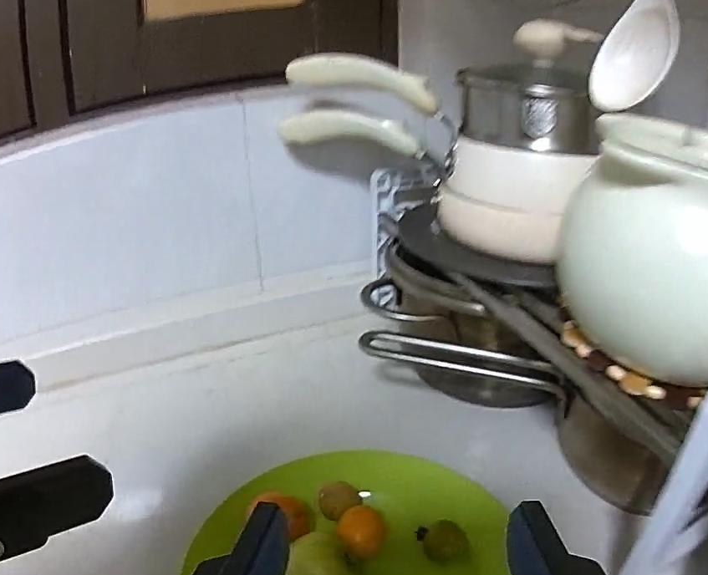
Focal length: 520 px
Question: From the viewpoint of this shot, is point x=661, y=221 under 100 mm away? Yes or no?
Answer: No

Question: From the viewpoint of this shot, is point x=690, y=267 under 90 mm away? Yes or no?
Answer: No

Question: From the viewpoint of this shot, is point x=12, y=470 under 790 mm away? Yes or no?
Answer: Yes

